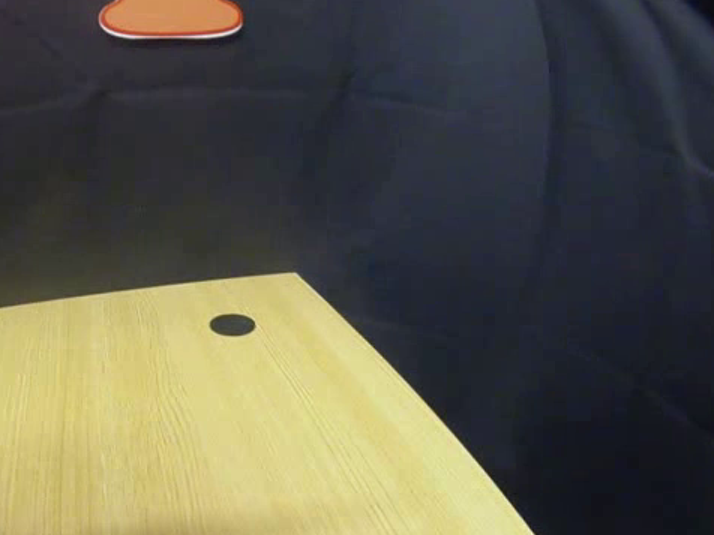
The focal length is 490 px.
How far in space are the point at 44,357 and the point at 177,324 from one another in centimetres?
16.4

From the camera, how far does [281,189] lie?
0.65 m

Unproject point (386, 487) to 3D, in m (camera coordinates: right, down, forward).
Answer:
(0.036, 0.189, 0.349)

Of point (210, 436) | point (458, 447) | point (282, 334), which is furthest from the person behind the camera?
point (282, 334)

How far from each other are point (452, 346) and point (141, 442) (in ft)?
1.63

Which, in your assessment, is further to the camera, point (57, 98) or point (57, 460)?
point (57, 98)

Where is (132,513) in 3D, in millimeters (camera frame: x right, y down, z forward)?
(-146, 195, 267)

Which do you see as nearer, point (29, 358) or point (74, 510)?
point (74, 510)

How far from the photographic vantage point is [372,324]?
739mm

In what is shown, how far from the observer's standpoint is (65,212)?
19.88 inches

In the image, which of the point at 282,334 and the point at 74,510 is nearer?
the point at 74,510

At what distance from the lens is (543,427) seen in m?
0.71

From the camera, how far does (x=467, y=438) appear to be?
74.7 cm

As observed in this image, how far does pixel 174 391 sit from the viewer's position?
412 mm

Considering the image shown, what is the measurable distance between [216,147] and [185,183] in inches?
2.61

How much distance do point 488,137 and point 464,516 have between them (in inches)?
19.84

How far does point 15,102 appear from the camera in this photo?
0.41 m

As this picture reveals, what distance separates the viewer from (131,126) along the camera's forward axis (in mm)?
500

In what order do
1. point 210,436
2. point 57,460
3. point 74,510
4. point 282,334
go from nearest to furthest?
point 74,510 → point 57,460 → point 210,436 → point 282,334

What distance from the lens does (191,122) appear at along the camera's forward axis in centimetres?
53.7

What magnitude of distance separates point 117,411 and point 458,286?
496mm

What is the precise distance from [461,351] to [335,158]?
1.162 feet

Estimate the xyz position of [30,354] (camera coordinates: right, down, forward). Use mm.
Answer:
(-347, 99, 422)
